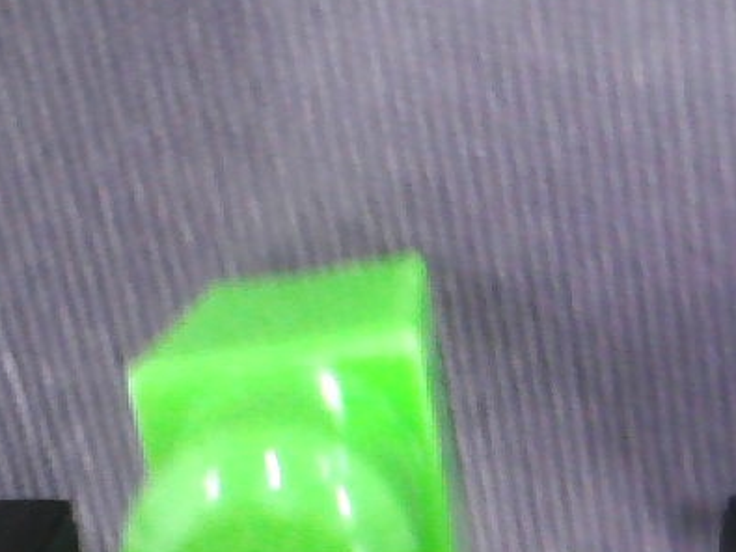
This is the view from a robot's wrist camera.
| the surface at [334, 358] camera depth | 84 mm. |
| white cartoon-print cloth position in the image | Not in the image. |
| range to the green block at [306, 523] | 71 mm. |
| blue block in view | NO. |
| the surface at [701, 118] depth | 109 mm. |
